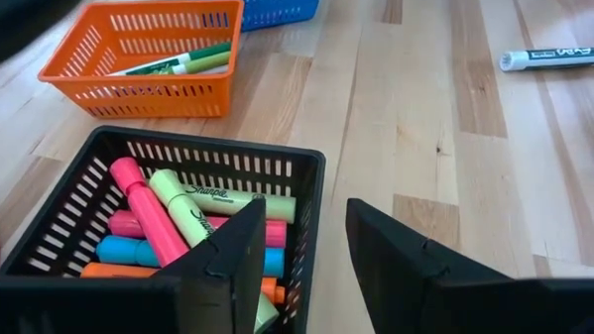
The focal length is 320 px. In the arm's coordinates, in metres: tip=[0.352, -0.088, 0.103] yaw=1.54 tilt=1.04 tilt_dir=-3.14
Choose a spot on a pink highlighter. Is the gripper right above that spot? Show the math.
Pink highlighter: at (165, 239)
Where the gripper would land: (307, 273)
Error right in the picture ≈ -0.080 m
Error up in the picture ≈ 0.027 m
Picture right, in the arm's axes = (cos(yaw), sin(yaw)) = (cos(1.54), sin(1.54)) = (0.031, 1.000)
Picture up, in the arm's axes = (-sin(yaw), cos(yaw)) = (-1.000, 0.031)
Move = error right × picture right + error up × picture up = -0.080 × (0.031, 1.000) + 0.027 × (-1.000, 0.031) = (-0.029, -0.079) m
Goal = tip + move = (0.352, -0.088) + (-0.029, -0.079) = (0.323, -0.167) m
Length of the move = √((-0.029)² + (-0.079)²) = 0.084 m
Lined up (within 0.02 m)? 0.084 ≥ 0.02, so no
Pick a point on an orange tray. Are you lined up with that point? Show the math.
Orange tray: at (125, 35)
Where the gripper would land: (307, 273)
Error right in the picture ≈ -0.169 m
Error up in the picture ≈ 0.249 m
Picture right, in the arm's axes = (cos(yaw), sin(yaw)) = (cos(1.54), sin(1.54)) = (0.031, 1.000)
Picture up, in the arm's axes = (-sin(yaw), cos(yaw)) = (-1.000, 0.031)
Move = error right × picture right + error up × picture up = -0.169 × (0.031, 1.000) + 0.249 × (-1.000, 0.031) = (-0.254, -0.161) m
Goal = tip + move = (0.352, -0.088) + (-0.254, -0.161) = (0.098, -0.249) m
Length of the move = √((-0.254)² + (-0.161)²) = 0.301 m
Lined up (within 0.02 m)? 0.301 ≥ 0.02, so no
